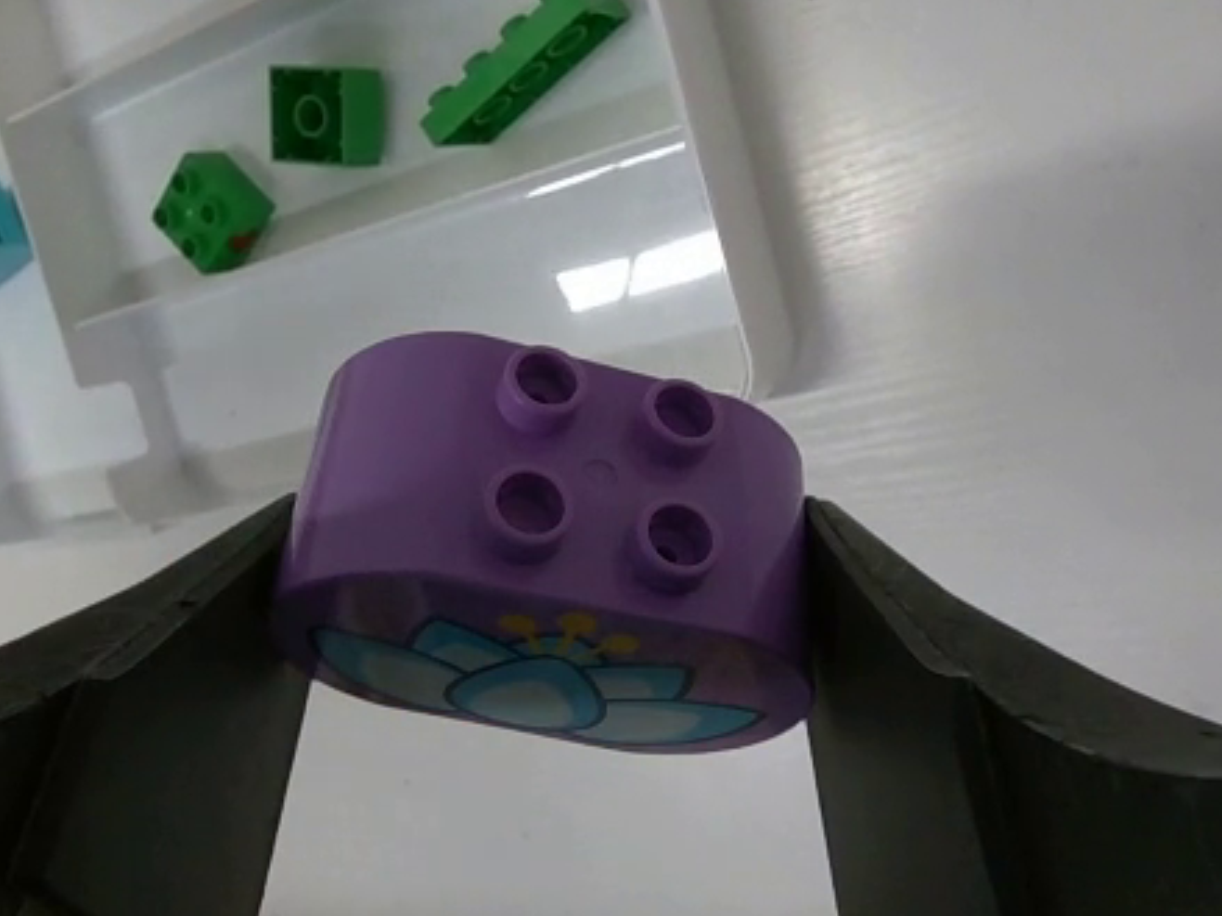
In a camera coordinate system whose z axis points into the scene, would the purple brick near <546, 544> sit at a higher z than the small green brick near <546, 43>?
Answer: no
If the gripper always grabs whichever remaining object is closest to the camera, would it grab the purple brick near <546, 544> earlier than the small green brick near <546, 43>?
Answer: yes
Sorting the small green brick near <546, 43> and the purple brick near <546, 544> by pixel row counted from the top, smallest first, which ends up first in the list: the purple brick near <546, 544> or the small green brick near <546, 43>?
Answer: the small green brick
